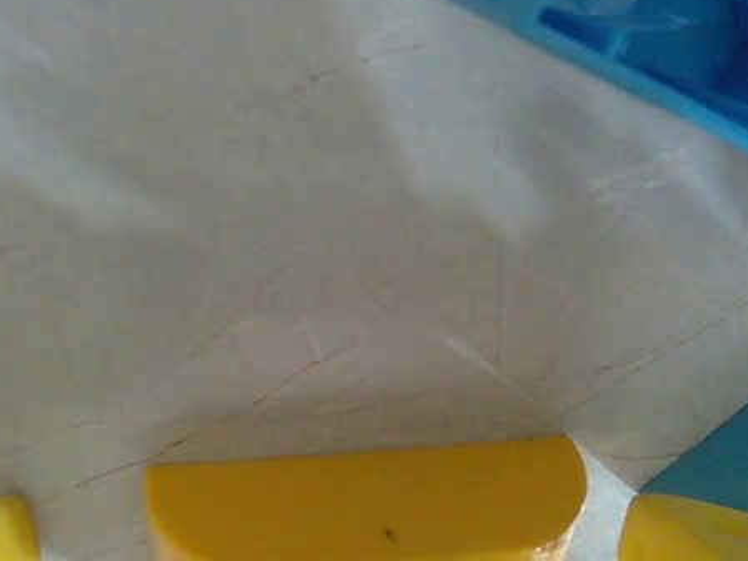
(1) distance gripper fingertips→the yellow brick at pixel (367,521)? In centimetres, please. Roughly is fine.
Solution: 1 centimetre
